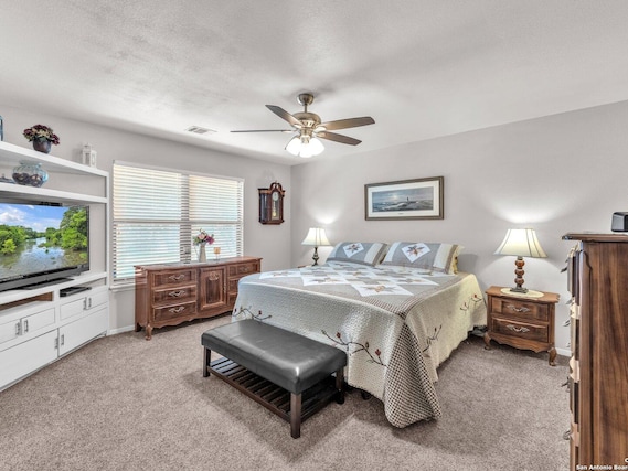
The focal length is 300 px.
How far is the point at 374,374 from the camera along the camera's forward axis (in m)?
1.98

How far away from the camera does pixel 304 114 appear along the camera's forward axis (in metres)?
2.40

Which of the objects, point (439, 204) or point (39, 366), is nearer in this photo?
point (39, 366)

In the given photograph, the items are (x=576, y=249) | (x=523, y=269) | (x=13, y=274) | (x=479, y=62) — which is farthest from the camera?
(x=523, y=269)

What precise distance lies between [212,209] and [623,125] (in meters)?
4.74

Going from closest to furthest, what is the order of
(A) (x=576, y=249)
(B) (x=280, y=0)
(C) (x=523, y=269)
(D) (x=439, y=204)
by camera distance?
(A) (x=576, y=249), (B) (x=280, y=0), (C) (x=523, y=269), (D) (x=439, y=204)

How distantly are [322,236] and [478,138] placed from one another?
8.05 ft

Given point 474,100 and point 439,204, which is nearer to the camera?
point 474,100

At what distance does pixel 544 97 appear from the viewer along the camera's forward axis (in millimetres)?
2600

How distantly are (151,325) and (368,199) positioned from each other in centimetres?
326

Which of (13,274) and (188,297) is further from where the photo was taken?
(188,297)

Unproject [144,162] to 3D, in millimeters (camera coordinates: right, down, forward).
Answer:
(-2139, -919, 3767)

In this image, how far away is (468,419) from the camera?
1905mm

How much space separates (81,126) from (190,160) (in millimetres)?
1228

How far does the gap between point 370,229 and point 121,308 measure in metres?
3.43

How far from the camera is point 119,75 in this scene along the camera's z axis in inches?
89.6

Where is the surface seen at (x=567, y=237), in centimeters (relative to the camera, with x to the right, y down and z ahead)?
(87, 1, 101)

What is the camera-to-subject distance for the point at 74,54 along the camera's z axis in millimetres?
2005

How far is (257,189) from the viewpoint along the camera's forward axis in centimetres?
503

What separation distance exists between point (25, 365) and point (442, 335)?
335 centimetres

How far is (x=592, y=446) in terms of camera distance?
3.28 feet

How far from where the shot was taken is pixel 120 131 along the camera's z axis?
3566 mm

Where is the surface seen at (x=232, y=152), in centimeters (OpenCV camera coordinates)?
(-125, -127, 456)
